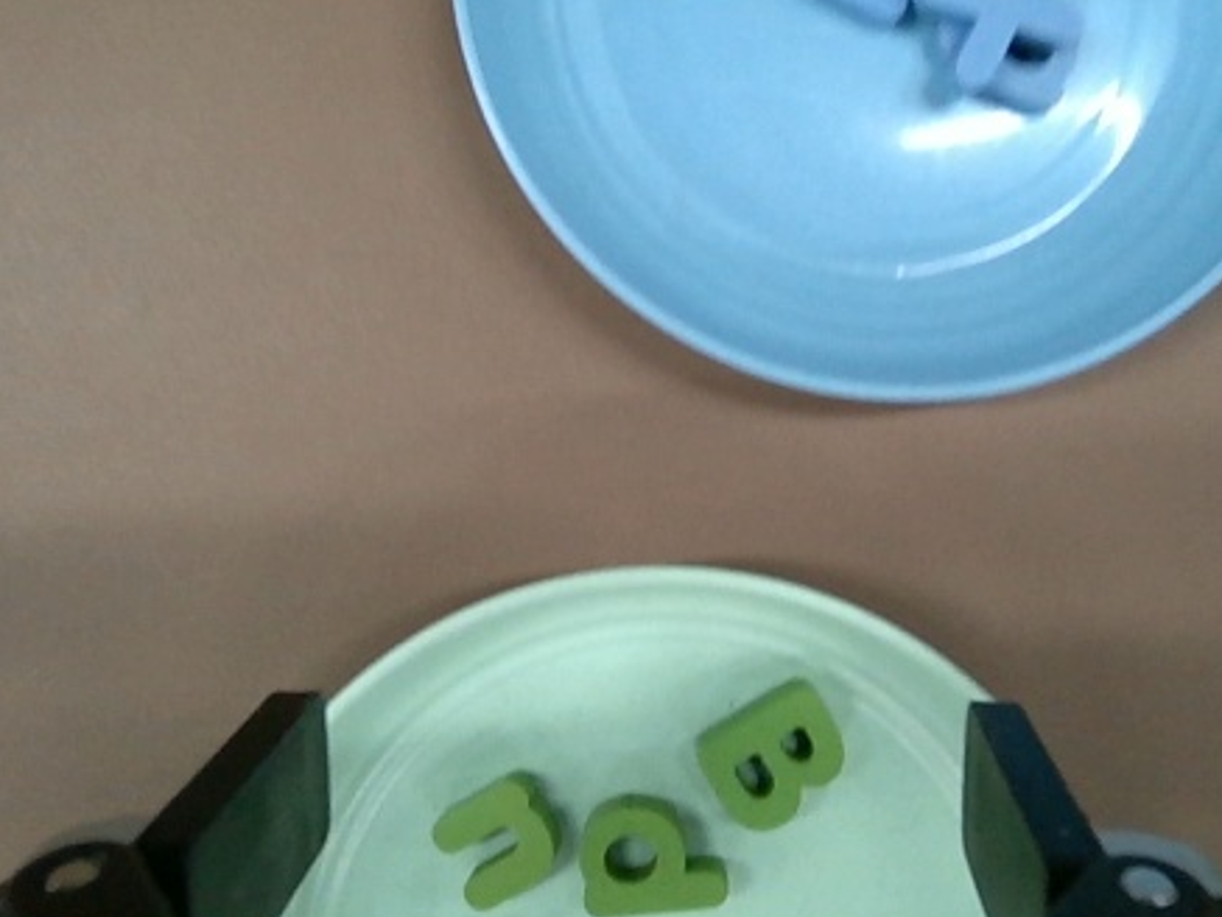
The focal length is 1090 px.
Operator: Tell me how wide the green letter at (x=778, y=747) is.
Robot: Approximately 3.1 centimetres.
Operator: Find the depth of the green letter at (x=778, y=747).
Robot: 24.1 centimetres.
